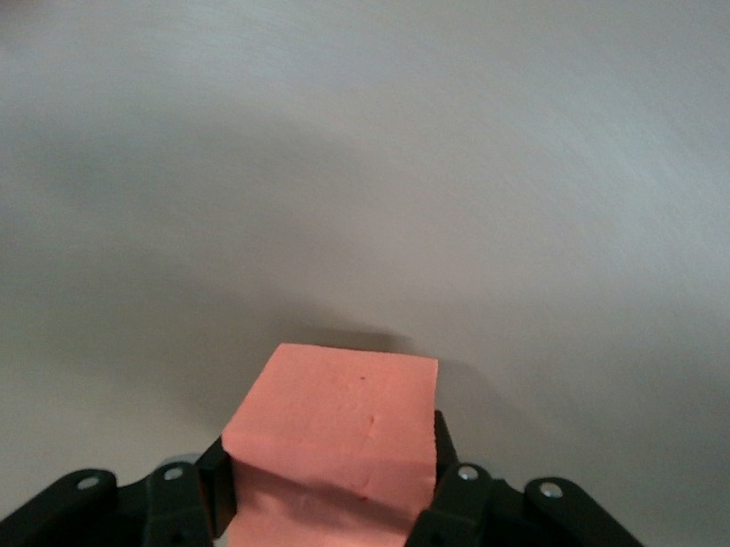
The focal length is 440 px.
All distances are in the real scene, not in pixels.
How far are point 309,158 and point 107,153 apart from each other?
87 mm

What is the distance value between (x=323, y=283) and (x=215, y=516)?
0.110m

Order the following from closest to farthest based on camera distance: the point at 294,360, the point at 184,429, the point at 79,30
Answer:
the point at 294,360 < the point at 79,30 < the point at 184,429

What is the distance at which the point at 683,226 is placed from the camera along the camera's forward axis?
0.165m

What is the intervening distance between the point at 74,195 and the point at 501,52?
0.607ft

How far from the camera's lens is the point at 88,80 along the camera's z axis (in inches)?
7.01

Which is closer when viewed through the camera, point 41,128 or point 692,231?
point 692,231

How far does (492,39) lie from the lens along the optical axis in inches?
6.17

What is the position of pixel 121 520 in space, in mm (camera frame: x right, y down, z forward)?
(-58, 57, 102)

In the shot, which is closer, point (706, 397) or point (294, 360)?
point (294, 360)

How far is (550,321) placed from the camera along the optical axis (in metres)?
0.180

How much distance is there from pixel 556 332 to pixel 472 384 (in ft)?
0.135

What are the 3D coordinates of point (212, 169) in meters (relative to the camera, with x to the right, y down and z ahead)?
(-0.064, -0.045, 0.181)

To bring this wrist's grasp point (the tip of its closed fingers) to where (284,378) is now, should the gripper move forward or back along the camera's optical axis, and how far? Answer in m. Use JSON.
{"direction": "back", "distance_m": 0.021}

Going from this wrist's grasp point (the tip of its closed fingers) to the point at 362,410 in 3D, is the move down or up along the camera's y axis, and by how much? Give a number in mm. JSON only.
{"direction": "up", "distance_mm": 23}

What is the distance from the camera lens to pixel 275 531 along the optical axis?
0.126 metres

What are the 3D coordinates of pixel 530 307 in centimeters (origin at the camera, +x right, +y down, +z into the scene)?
(6.6, 1.2, 17.9)

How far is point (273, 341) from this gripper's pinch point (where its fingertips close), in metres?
0.058

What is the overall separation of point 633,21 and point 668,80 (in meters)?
0.024

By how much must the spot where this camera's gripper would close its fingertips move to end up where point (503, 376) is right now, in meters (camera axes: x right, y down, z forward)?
(0.068, -0.020, 0.024)

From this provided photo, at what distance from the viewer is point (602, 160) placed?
0.162m

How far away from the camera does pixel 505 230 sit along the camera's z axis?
173mm

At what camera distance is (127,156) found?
0.605 feet

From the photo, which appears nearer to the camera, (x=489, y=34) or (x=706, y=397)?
(x=489, y=34)

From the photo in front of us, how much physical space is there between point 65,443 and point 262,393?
0.165m

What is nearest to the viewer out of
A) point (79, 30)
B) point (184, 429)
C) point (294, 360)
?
point (294, 360)

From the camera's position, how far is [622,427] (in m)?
0.188
